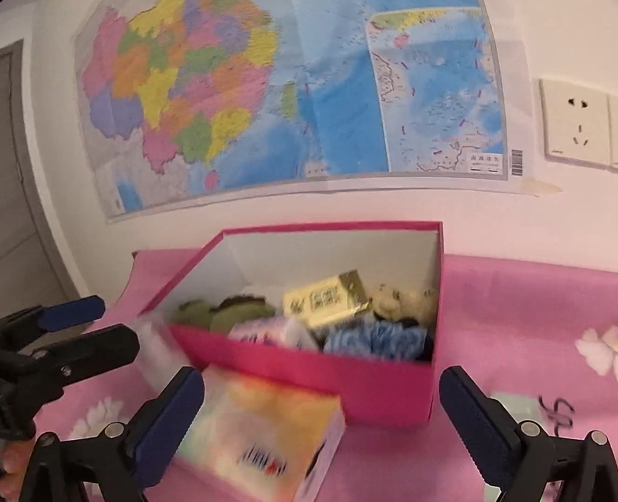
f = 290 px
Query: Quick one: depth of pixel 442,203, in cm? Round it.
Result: 29
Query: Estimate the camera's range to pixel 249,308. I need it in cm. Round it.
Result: 26
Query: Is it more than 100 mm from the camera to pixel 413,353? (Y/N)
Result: Y
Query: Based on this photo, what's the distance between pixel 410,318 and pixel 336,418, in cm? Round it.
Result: 11
